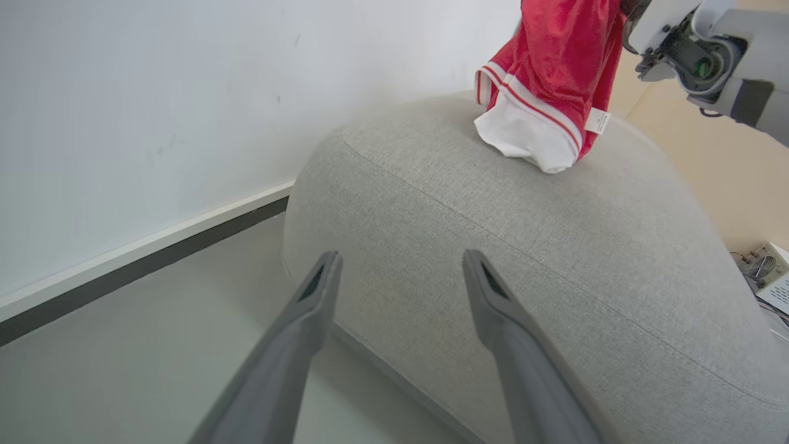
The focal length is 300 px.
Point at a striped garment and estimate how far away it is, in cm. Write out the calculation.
Location: (542, 74)
Endpoints: (489, 60), (610, 91)
Size in pixels = sqrt((610 - 489)^2 + (91 - 60)^2) = 125 px
Physical size: about 12.5 cm
Distance = focal length * physical size / size in pixels = 300 * 12.5 / 125 = 30.0 cm
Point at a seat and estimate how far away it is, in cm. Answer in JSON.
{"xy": [493, 203], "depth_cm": 29.0}
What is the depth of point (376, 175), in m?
0.309
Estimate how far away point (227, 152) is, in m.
0.498
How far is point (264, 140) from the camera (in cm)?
54.8
